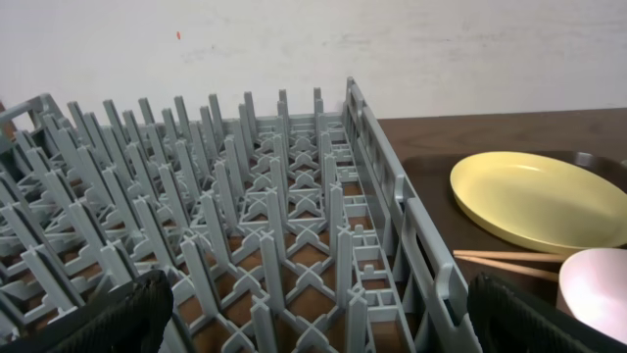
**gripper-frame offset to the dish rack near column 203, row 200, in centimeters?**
In the end effector's own frame, reaching the dish rack near column 203, row 200 takes a move of 9.3 cm to the left, 6.1 cm down and 15.6 cm forward.

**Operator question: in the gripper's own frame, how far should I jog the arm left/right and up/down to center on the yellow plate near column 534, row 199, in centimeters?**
It's 26.2 cm to the right and 11.8 cm down.

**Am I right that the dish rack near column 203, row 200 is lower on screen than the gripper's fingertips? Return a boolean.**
False.

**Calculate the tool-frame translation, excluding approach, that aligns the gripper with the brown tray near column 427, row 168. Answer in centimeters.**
In the gripper frame, pointing the fingers straight at the brown tray near column 427, row 168 calls for a shift of 15.6 cm to the right and 11.2 cm down.

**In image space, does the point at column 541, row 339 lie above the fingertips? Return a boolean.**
False.

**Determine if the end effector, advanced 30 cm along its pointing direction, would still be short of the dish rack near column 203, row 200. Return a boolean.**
False

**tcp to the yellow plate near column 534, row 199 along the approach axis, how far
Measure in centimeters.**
That'd be 25.8 cm.

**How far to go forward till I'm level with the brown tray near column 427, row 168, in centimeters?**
33.5 cm forward.

